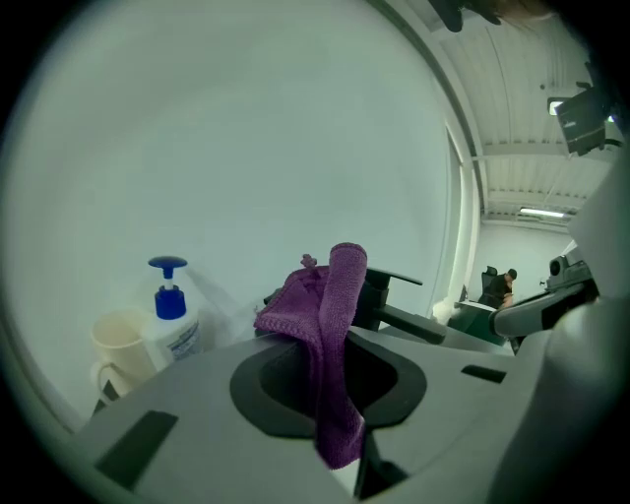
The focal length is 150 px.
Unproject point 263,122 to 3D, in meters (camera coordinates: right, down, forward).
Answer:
(-0.078, -0.188, 0.166)

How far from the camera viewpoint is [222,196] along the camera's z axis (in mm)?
162

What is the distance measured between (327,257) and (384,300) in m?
0.123

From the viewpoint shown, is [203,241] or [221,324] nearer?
[203,241]

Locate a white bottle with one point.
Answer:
[172,320]

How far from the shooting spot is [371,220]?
0.307m

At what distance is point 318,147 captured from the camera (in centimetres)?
21.6

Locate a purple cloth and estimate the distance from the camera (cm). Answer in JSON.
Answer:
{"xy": [333, 315], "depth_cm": 9.0}

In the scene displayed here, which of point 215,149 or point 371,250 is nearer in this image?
point 215,149

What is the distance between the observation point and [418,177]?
40.8 cm

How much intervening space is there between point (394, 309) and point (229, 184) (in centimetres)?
31.0

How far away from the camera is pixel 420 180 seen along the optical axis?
1.362ft

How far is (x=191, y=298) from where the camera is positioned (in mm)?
158

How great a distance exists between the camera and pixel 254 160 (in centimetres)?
17.3

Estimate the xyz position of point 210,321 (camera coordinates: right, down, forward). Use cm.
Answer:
(-15.3, 9.8, 17.4)

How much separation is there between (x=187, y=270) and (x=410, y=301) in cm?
63.0

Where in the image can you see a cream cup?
(120, 345)

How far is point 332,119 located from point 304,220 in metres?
0.201

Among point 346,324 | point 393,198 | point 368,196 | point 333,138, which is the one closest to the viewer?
point 346,324

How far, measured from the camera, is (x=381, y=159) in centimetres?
29.9
